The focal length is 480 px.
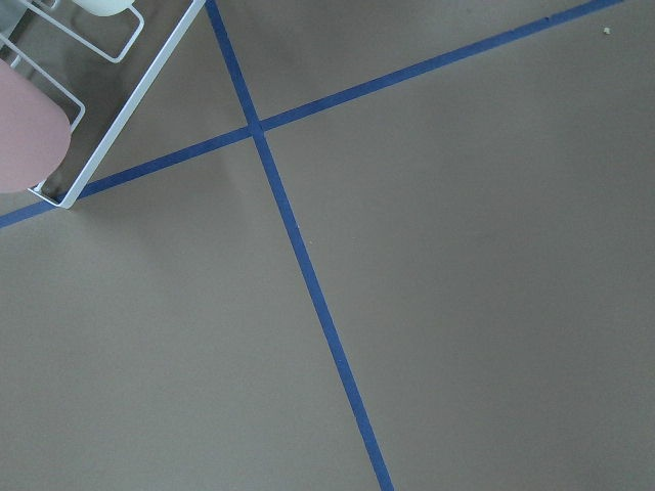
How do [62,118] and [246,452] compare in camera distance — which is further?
[246,452]

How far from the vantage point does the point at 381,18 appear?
0.40 meters

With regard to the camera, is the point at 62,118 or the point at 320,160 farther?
the point at 320,160

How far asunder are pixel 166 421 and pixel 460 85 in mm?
368

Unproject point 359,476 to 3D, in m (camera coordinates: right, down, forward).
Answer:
(0.025, 0.182, 0.380)

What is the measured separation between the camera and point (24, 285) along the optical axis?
0.39 m

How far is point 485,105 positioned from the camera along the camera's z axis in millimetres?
398

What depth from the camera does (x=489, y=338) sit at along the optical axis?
1.268ft

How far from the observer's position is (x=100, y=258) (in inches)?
15.45

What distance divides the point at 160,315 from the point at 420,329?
0.21m

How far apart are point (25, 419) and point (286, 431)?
21.3 cm

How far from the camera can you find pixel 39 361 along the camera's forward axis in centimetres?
38.8

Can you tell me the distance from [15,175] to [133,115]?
116mm

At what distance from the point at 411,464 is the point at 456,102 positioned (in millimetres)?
299

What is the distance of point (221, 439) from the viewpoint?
1.257 feet

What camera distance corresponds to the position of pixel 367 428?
0.38 m

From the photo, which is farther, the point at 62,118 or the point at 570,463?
the point at 570,463

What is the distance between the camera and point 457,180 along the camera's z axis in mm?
394

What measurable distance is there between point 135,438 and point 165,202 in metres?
0.19

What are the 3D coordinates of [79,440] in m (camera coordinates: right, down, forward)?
(-0.201, 0.155, 0.384)

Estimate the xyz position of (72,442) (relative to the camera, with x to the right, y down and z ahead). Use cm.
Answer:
(-20.7, 15.7, 38.4)
